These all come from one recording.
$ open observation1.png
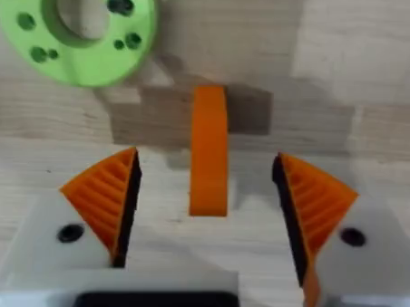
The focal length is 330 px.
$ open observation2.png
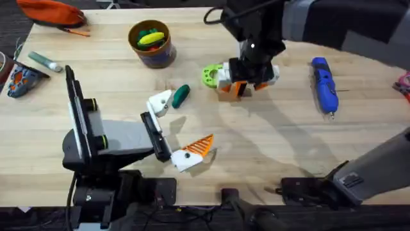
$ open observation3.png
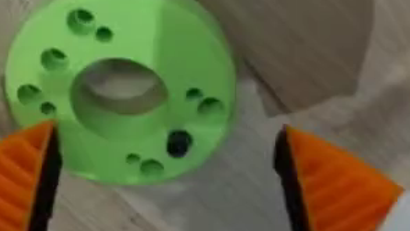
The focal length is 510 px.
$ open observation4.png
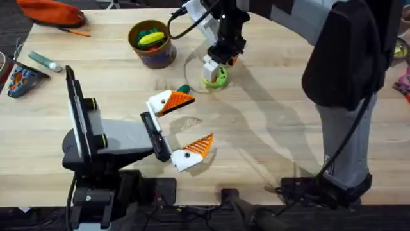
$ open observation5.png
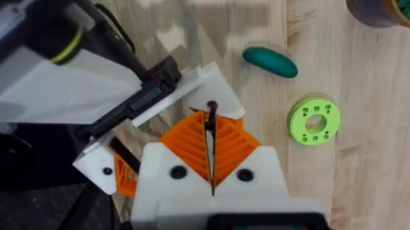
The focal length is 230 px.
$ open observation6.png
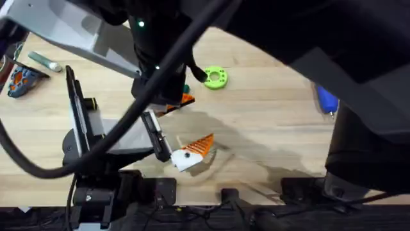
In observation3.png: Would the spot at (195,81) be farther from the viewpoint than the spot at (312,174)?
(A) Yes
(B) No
A
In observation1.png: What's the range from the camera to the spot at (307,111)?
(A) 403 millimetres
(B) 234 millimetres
B
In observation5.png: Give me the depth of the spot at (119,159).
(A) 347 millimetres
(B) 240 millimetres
B
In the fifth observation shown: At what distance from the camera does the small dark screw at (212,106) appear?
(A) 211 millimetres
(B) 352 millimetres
A
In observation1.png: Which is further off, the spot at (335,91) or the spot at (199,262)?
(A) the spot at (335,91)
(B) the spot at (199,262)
B
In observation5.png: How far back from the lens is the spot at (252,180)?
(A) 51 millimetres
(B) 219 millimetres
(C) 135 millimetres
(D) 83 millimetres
C
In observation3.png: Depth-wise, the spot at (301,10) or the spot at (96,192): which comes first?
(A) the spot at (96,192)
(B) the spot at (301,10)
B
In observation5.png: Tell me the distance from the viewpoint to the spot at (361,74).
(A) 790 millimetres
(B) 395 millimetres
B
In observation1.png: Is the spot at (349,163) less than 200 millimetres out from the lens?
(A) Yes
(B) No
B
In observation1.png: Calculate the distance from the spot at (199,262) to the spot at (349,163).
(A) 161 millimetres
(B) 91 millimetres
A
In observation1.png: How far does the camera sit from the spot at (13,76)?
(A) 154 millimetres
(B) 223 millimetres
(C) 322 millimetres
B
